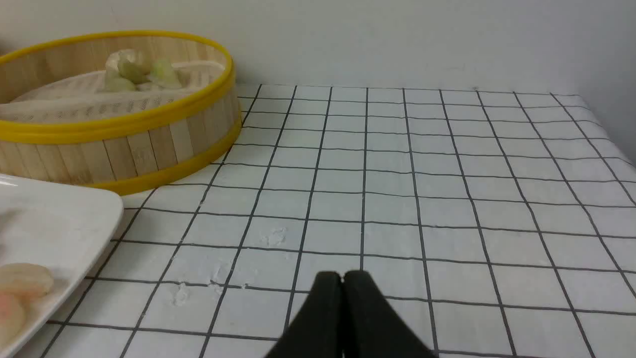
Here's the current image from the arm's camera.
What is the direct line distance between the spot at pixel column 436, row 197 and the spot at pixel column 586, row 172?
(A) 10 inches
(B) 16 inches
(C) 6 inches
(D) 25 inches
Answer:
C
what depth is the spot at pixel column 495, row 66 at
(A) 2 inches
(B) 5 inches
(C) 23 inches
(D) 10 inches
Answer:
C
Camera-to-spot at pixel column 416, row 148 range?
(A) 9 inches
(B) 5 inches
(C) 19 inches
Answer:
C
